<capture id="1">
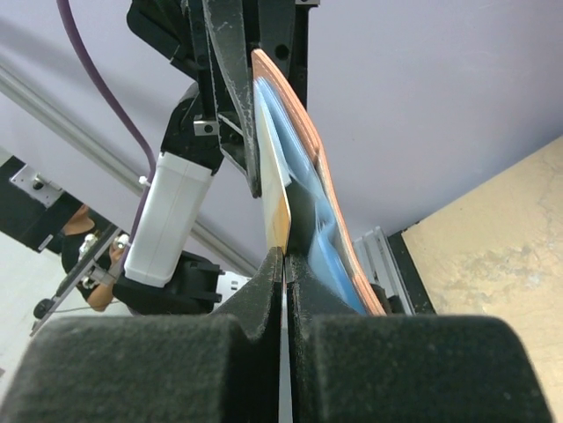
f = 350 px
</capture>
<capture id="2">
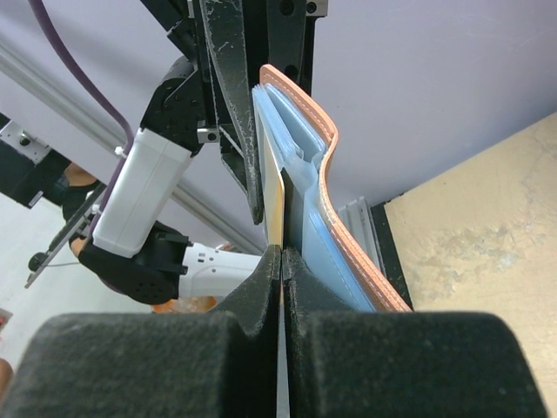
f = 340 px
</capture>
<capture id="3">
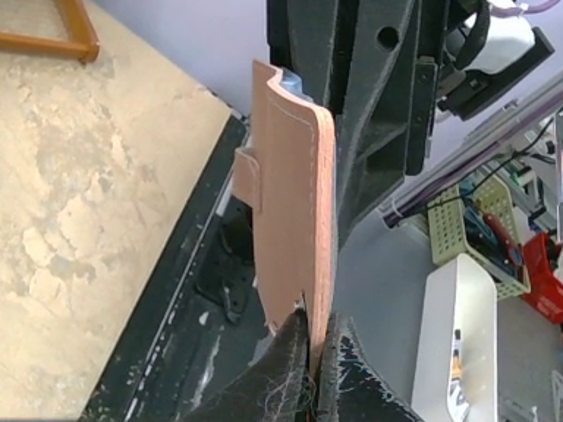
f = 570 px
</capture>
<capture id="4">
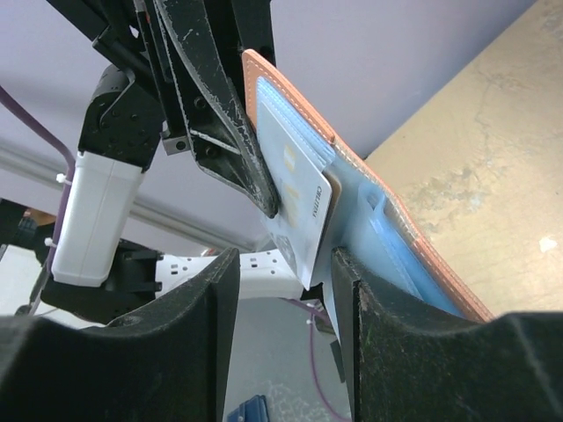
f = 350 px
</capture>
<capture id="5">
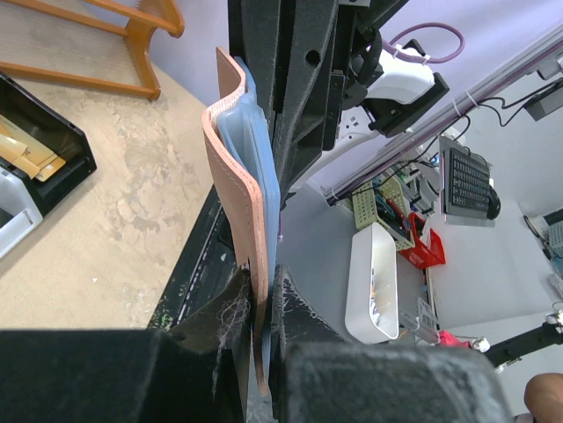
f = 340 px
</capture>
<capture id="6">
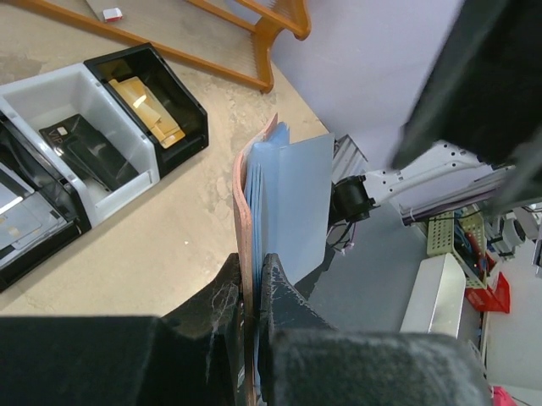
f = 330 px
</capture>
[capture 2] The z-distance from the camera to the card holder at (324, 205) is 11.4 cm.
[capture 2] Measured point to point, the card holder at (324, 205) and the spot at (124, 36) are 59.3 cm apart.
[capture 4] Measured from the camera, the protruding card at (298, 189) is 14.5 cm away.
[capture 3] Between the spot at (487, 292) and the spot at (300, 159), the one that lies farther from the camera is the spot at (487, 292).
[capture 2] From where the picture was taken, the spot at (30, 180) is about 100.2 cm away.
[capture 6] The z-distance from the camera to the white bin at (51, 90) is 41.4 cm.
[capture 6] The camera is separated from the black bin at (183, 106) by 55.2 cm.
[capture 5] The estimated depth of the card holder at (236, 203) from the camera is 11.0 cm.
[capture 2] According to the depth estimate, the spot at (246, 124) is 18.1 cm from the camera.
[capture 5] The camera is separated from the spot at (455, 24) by 70.0 cm.
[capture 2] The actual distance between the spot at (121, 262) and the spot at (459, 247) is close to 49.9 cm.
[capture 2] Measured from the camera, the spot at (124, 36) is 55.3 cm away.
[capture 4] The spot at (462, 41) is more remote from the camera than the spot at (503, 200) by 12.7 cm.
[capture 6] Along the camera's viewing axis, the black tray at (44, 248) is 37.3 cm out.
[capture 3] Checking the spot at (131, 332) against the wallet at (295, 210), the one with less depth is the wallet at (295, 210).
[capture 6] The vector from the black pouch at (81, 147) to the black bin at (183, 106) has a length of 17.3 cm.
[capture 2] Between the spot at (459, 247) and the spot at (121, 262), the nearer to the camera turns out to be the spot at (121, 262).
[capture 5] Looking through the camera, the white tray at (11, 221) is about 40.8 cm away.
